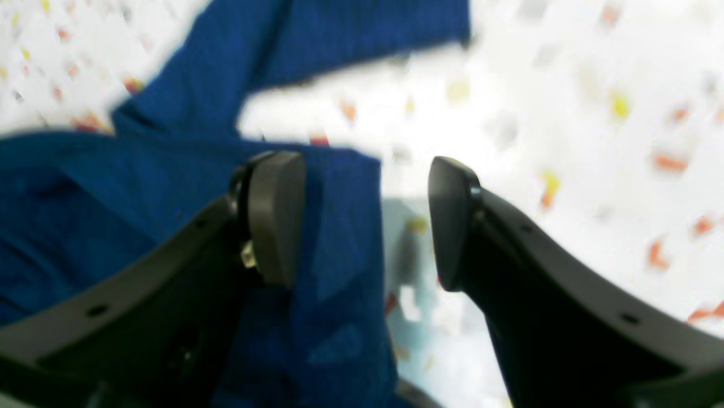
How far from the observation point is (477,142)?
0.123m

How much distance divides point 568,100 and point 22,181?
282mm

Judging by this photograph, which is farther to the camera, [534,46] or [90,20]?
[90,20]

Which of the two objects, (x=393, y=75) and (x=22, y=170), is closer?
(x=393, y=75)

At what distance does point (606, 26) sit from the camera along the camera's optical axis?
111mm

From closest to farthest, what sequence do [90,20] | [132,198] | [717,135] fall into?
[717,135]
[132,198]
[90,20]

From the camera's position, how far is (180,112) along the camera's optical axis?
0.155 meters

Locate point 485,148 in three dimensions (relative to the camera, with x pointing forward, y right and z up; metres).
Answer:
(0.123, 0.049, 0.022)

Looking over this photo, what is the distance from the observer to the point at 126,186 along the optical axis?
0.134 m

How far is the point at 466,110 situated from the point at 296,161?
0.235ft

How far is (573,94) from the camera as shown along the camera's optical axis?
115 millimetres

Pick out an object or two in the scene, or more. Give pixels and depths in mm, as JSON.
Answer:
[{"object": "t-shirt", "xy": [85, 216], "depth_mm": 176}]

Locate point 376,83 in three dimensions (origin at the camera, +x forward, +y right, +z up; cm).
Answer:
(13.2, 0.6, 5.1)

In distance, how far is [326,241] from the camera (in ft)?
0.392

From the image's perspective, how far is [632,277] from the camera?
112 mm

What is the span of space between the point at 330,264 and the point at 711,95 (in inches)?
5.77

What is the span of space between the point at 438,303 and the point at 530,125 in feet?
0.262

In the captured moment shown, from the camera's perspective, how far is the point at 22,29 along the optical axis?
0.180 m
